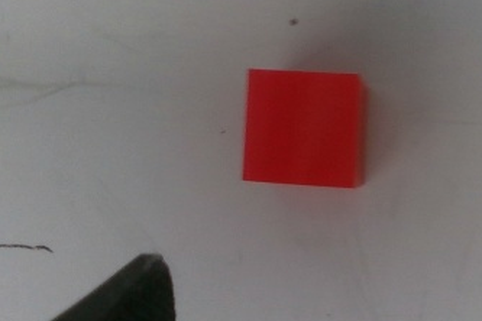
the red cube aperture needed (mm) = 51
